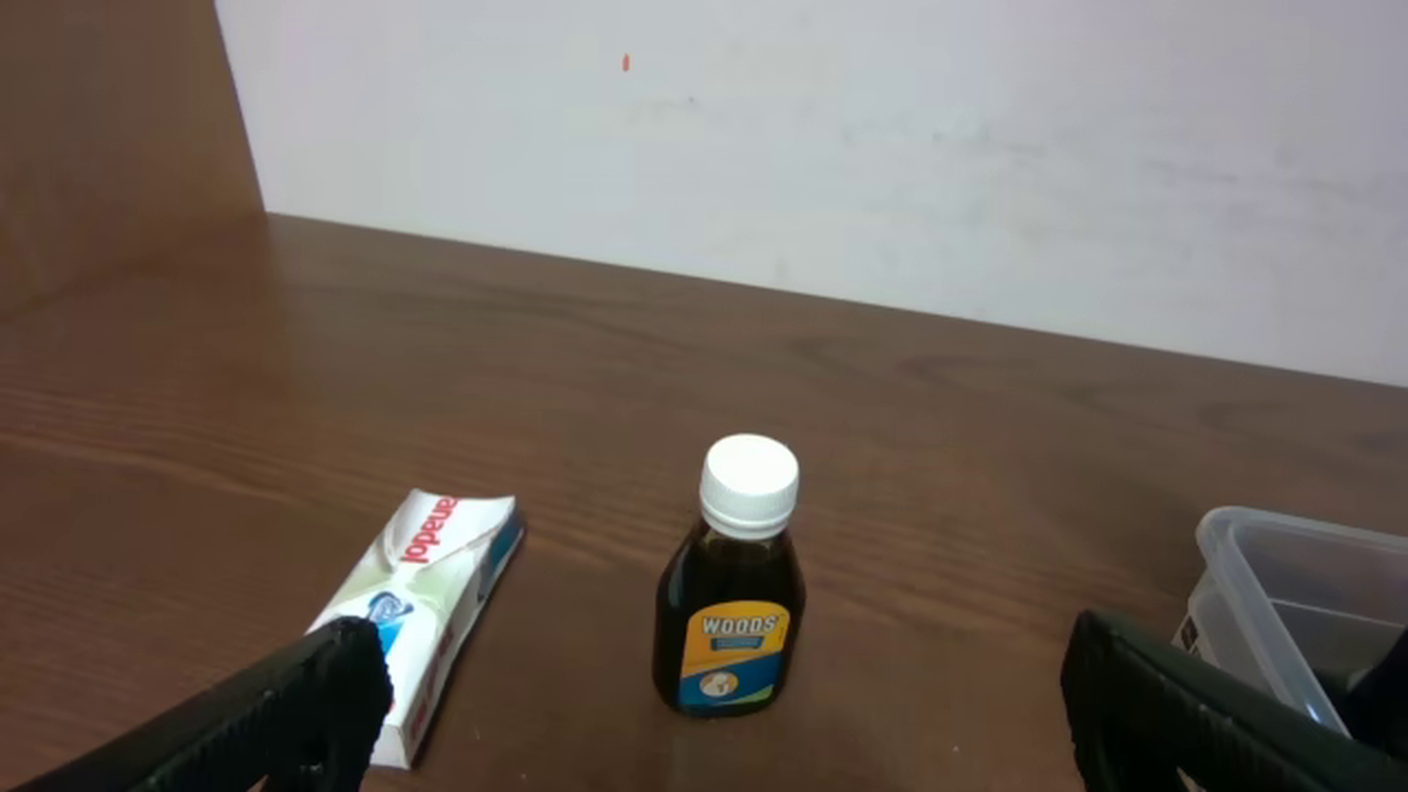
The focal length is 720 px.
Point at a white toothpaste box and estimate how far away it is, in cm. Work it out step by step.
Location: (423, 579)
Endpoints: (345, 583), (464, 641)
Size in the image = √((464 − 345)² + (641 − 583)²) = 132 px
Real size ≈ 5.0 cm
Distance from the camera = focal length × real size / size in the image = 720 × 5.0 / 132 = 27.3 cm
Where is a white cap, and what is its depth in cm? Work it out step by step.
Location: (751, 463)
Endpoints: (749, 434), (749, 537)
Size in the image = 537 − 434 = 103 px
Real size ≈ 3.3 cm
Distance from the camera = focal length × real size / size in the image = 720 × 3.3 / 103 = 23.1 cm
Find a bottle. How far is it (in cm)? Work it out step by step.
Location: (731, 595)
Endpoints: (664, 572), (802, 578)
Size in the image = √((802 − 664)² + (578 − 572)²) = 138 px
Real size ≈ 4.7 cm
Distance from the camera = focal length × real size / size in the image = 720 × 4.7 / 138 = 24.5 cm
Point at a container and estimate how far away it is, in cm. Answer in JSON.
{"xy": [1299, 603], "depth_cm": 25.1}
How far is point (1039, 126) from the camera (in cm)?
51.0
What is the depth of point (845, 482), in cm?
39.6
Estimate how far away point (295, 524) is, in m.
0.334
